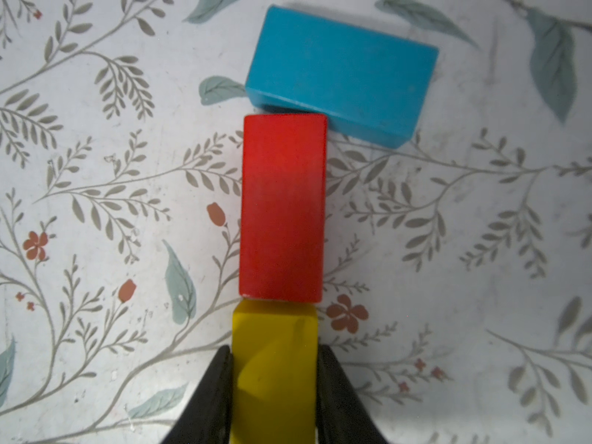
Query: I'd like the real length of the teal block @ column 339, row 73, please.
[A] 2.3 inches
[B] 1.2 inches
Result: [A] 2.3 inches
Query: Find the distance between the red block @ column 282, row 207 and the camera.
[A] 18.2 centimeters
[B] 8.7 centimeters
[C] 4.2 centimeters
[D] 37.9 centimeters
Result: [B] 8.7 centimeters
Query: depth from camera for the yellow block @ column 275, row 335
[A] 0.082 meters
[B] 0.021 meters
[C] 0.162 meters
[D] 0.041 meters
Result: [A] 0.082 meters
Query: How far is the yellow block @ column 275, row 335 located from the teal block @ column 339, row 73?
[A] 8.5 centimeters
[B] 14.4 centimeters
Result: [A] 8.5 centimeters
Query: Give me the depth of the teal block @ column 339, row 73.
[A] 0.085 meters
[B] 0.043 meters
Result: [A] 0.085 meters
